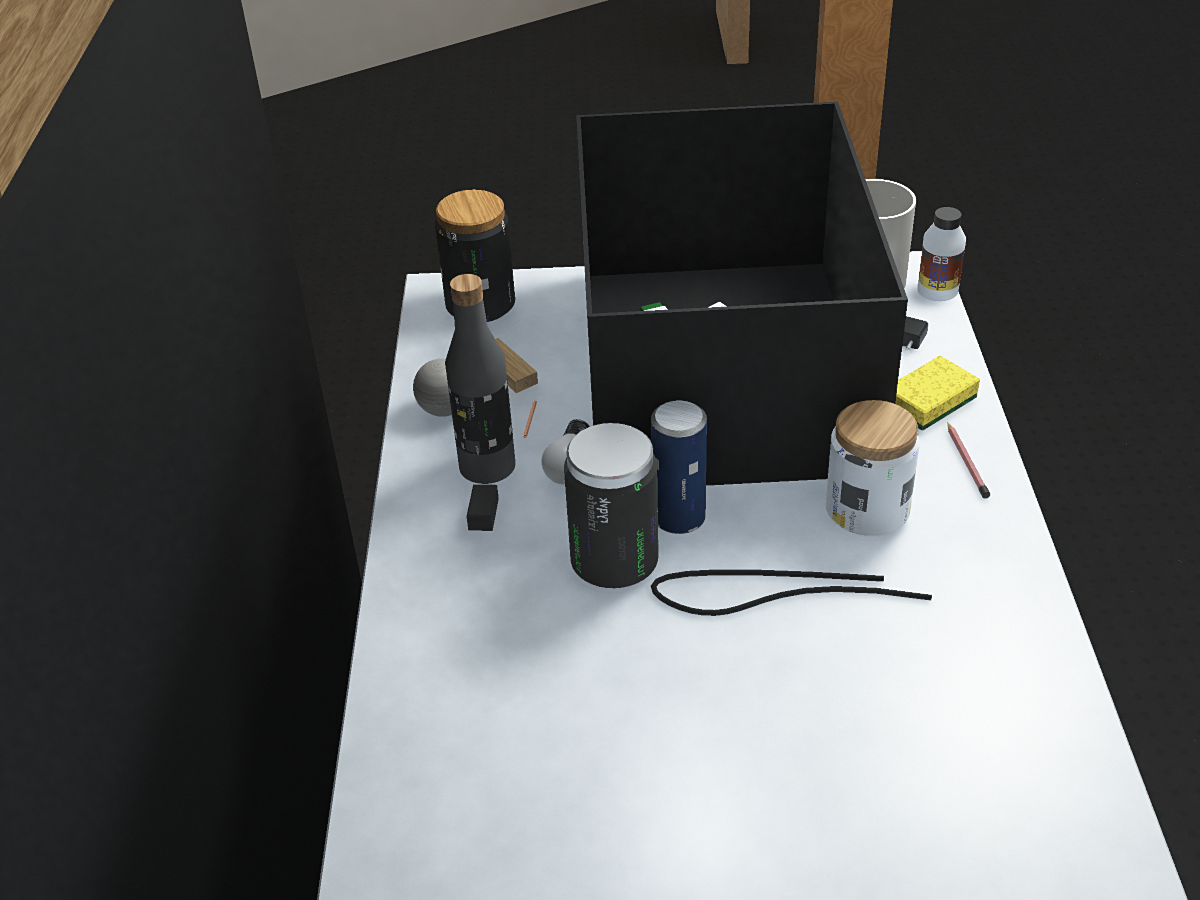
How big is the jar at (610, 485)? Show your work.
Physical span ≈ 15.7 cm
Endpoints: (609, 423), (614, 587)
Apparent span = √((614 - 609)² + (587 - 423)²) = 164 px
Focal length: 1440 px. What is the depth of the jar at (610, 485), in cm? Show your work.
Depth = focal length · physical span / apparent span = 1440 · 15.7 / 164 = 137.9 cm
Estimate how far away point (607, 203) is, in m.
1.718
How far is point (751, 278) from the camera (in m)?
1.767
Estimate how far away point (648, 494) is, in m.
1.316
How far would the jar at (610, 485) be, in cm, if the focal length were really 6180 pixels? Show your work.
Depth = focal length · physical span / apparent span = 6180 · 15.7 / 164 = 591.6 cm
